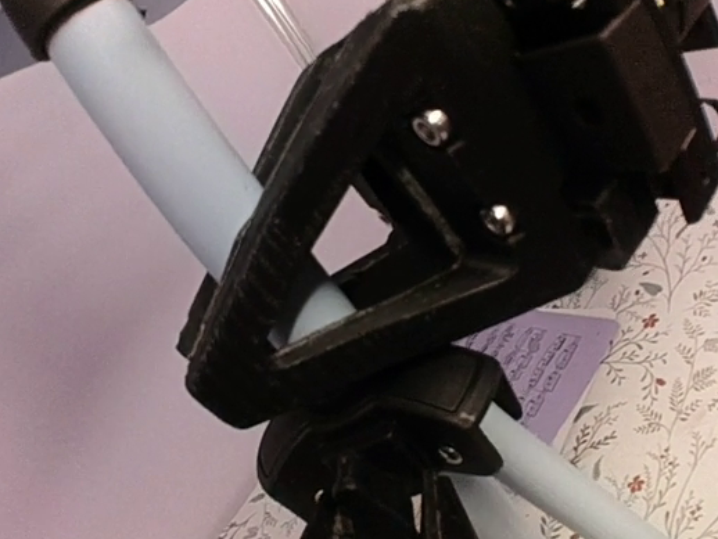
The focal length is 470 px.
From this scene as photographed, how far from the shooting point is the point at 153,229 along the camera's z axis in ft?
1.845

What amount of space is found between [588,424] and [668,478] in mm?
97

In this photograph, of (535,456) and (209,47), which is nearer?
(535,456)

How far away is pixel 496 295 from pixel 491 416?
24mm

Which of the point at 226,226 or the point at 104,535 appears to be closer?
the point at 226,226

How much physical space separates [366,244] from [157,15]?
620 millimetres

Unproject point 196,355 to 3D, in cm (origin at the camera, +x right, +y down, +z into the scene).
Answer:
(-2.9, 1.5, 7.9)

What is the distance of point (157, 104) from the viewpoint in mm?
74

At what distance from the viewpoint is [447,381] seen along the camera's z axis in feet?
0.286

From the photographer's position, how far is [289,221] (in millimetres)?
74

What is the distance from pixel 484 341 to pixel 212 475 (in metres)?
0.388

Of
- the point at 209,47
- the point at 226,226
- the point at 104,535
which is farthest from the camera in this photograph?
the point at 209,47

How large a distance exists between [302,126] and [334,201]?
15 mm

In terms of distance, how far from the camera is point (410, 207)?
3.76 inches

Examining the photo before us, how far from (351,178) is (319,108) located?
13 millimetres

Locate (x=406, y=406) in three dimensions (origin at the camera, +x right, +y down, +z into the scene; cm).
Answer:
(0.9, 2.6, 8.6)

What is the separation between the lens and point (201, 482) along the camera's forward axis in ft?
1.792

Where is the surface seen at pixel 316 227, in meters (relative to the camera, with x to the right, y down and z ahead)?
(-0.007, -0.007, 0.075)

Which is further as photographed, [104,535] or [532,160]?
[104,535]

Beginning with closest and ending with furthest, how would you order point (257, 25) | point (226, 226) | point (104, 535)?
point (226, 226) → point (104, 535) → point (257, 25)

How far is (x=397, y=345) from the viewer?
0.086m

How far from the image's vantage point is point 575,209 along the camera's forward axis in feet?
0.265

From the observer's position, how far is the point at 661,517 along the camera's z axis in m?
0.264
